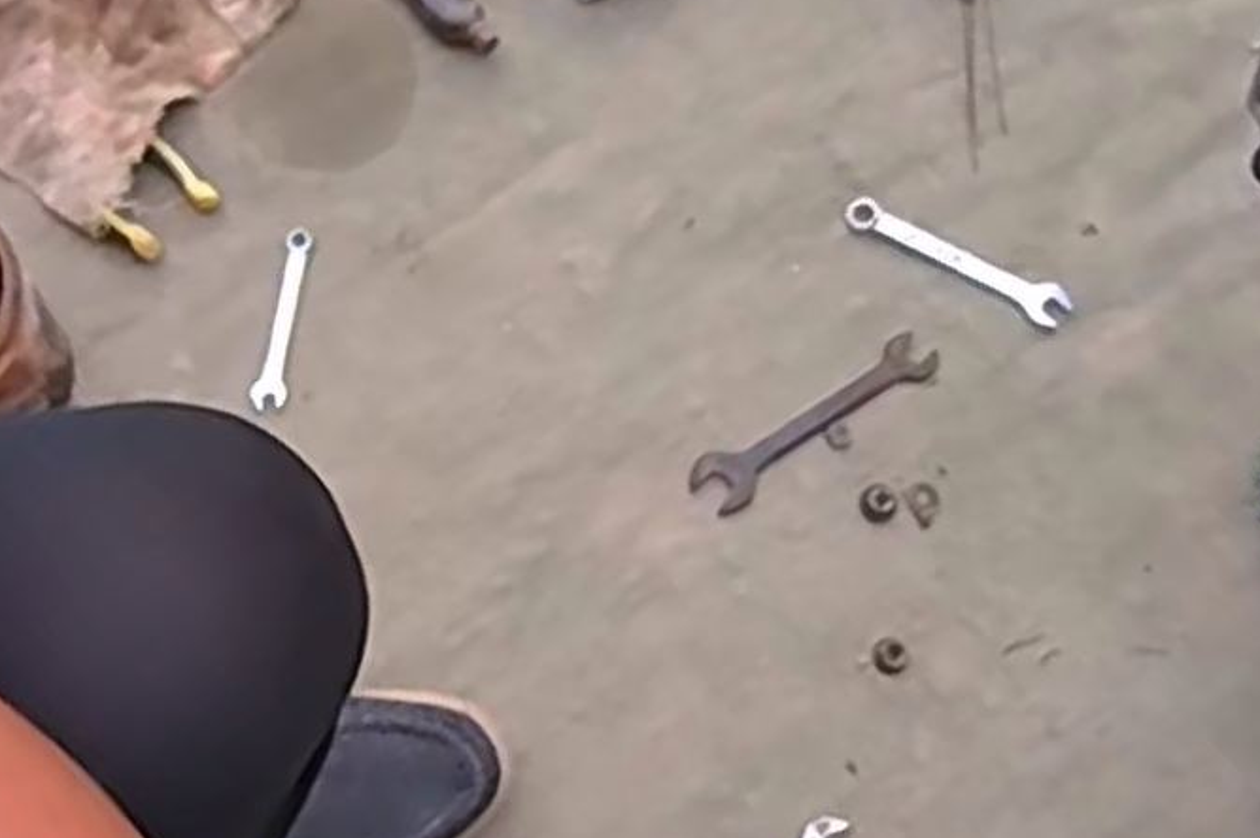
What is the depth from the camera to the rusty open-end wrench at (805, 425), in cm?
84.7
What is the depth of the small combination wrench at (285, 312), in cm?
84.6
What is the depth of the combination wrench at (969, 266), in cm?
87.8
